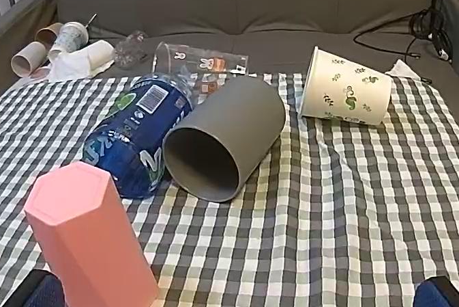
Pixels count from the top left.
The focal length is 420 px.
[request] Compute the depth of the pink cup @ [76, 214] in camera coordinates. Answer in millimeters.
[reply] 201
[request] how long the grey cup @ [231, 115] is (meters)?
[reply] 0.113
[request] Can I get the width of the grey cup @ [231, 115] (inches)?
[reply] 2.6
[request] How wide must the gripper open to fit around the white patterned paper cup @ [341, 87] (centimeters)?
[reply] 5.6
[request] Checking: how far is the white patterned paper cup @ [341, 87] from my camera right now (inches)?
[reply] 15.1
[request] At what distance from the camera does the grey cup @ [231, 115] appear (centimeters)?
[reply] 32.5
